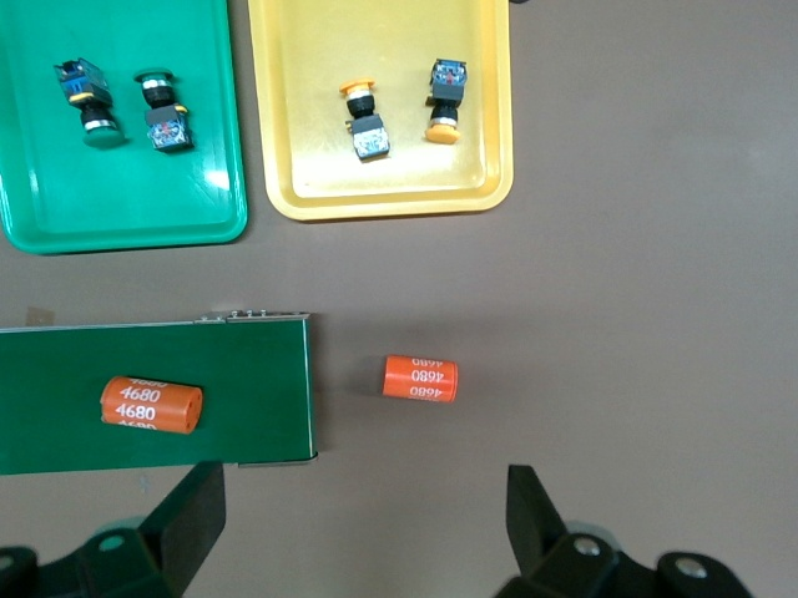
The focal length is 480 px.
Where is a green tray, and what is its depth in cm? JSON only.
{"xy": [247, 361], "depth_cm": 49.1}
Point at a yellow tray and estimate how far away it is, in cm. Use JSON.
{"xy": [312, 44], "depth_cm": 51.8}
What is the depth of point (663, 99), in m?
0.55
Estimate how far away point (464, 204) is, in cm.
52.9
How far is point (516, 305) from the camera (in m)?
0.57
